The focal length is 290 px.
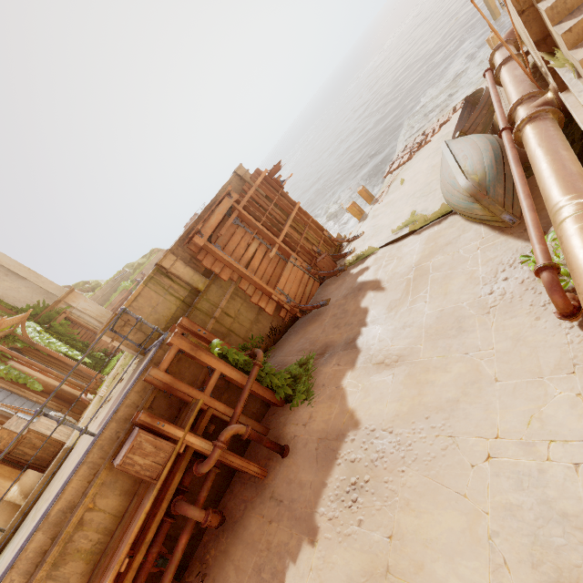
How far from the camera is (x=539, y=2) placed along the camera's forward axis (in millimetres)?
4195

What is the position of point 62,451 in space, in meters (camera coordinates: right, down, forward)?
(-5.51, 3.85, 7.02)

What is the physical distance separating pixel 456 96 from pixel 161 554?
2654cm

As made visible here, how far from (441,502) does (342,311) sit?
17.6 feet

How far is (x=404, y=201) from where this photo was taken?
1154 centimetres

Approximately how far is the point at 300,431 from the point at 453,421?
289 centimetres

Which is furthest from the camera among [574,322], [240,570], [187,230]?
[187,230]

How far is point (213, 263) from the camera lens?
926 centimetres

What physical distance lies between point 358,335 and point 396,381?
1.85m

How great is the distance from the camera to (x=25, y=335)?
13.2m

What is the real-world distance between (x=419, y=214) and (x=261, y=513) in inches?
340

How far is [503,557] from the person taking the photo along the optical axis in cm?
285

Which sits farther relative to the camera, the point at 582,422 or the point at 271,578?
the point at 271,578

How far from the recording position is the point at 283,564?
4199 millimetres

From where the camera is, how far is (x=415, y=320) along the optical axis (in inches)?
238

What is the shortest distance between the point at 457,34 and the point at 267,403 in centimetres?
4547

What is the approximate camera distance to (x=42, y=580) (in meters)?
3.92

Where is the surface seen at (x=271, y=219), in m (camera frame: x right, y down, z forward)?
(-0.75, -2.76, 11.23)

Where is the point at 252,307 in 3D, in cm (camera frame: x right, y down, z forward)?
(-129, 53, 970)

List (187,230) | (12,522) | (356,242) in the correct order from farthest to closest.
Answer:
(356,242) > (187,230) > (12,522)

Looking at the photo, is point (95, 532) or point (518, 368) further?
point (95, 532)

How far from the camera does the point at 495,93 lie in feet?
24.1
